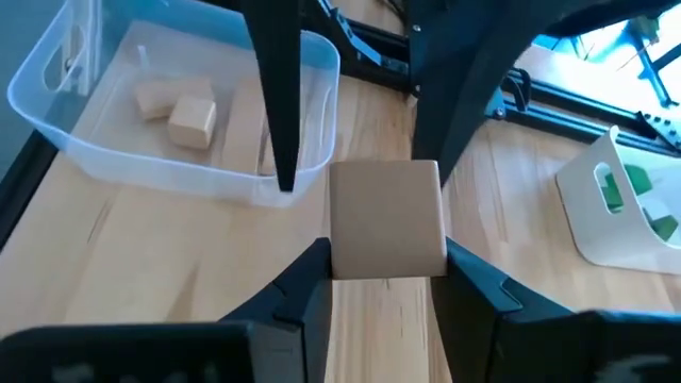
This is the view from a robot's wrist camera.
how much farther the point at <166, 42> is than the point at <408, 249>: 10.0 inches
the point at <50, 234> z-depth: 9.5 inches
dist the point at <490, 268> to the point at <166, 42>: 14.8 inches
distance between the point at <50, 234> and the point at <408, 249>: 10.8 inches
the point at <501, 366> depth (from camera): 2.4 inches
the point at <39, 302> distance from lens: 8.8 inches
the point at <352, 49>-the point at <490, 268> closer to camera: The point at <490, 268>
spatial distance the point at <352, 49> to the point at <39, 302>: 13.4 inches
